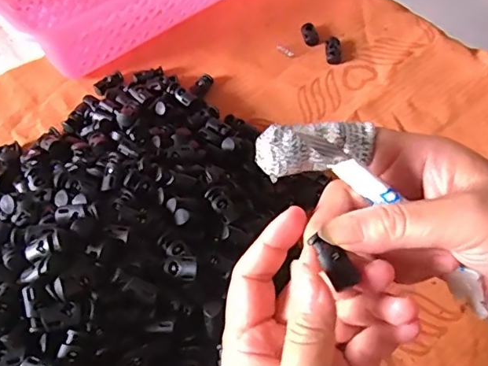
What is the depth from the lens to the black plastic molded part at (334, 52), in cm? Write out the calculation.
Edge pixels: (333, 36), (333, 65)
Actual span parallel to the image plane ≈ 2.7 cm
Span in the image = 65 - 36 = 29 px
Focal length ≈ 490 px
Depth = focal length · actual span / span in the image = 490 · 2.7 / 29 = 45.6 cm
